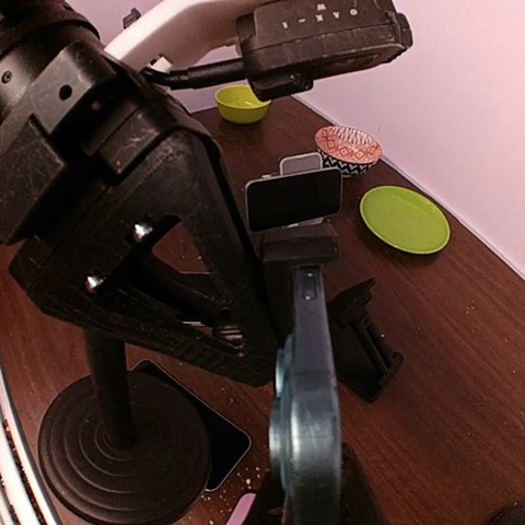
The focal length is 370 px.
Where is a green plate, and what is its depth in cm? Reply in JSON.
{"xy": [399, 216], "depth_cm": 58.6}
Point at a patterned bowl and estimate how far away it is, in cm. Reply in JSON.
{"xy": [349, 147], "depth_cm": 65.7}
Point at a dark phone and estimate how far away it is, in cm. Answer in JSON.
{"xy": [230, 442], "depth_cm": 32.1}
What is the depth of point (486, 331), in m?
0.467
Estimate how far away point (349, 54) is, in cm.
9.6
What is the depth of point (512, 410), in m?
0.392
